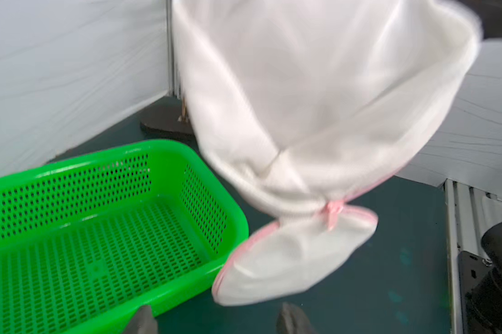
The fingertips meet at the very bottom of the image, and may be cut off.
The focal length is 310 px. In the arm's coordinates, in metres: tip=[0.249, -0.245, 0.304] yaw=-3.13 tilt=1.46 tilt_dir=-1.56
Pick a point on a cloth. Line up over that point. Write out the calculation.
Cloth: pixel (325, 47)
Going straight down, the gripper lands: below the image
Error right in the image ~ 0.047 m
Error up in the image ~ 0.091 m
Image right, in the arm's axes = (cos(yaw), sin(yaw)) = (cos(-3.13), sin(-3.13)) = (-1.000, -0.012)
Image up, in the arm's axes = (-sin(yaw), cos(yaw)) = (0.012, -1.000)
Move = error right * image right + error up * image up = 0.047 * (-1.000, -0.012) + 0.091 * (0.012, -1.000) = (-0.046, -0.092) m
Target = tip + move = (0.249, -0.245) + (-0.046, -0.092) = (0.203, -0.337) m
Length of the move = sqrt((-0.046)**2 + (-0.092)**2) = 0.103 m
Lined up before moving (within 0.02 m)? 0.103 >= 0.02, so no
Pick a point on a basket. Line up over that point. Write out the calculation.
Basket: pixel (28, 264)
Going straight down, the gripper lands: below the image
Error right in the image ~ -0.251 m
Error up in the image ~ 0.223 m
Image right, in the arm's axes = (cos(yaw), sin(yaw)) = (cos(-3.13), sin(-3.13)) = (-1.000, -0.012)
Image up, in the arm's axes = (-sin(yaw), cos(yaw)) = (0.012, -1.000)
Move = error right * image right + error up * image up = -0.251 * (-1.000, -0.012) + 0.223 * (0.012, -1.000) = (0.254, -0.220) m
Target = tip + move = (0.249, -0.245) + (0.254, -0.220) = (0.503, -0.465) m
Length of the move = sqrt(0.254**2 + (-0.220)**2) = 0.336 m
Lined up before moving (within 0.02 m)? 0.336 >= 0.02, so no
